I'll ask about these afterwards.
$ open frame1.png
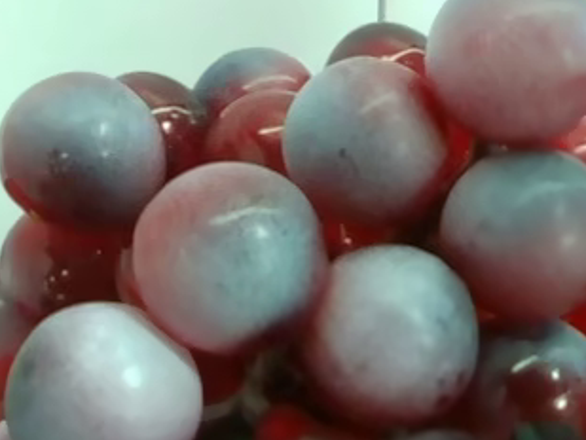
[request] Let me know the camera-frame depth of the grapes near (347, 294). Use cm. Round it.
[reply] approximately 11 cm
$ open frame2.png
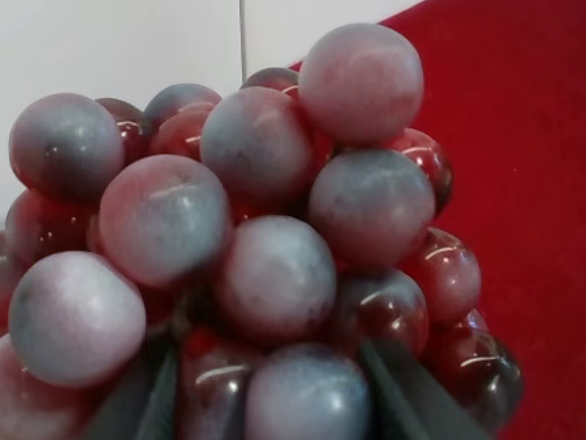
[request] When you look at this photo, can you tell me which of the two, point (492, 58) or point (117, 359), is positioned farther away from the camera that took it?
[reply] point (492, 58)
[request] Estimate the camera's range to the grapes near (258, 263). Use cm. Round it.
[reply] approximately 11 cm
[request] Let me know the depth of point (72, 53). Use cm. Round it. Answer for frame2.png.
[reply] approximately 48 cm
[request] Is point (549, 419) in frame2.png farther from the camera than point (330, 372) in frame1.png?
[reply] yep
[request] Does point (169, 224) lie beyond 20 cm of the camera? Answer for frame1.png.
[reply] nope
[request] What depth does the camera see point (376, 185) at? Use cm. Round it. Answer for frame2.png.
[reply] approximately 11 cm
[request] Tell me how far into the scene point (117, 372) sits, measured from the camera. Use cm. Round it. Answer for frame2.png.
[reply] approximately 10 cm
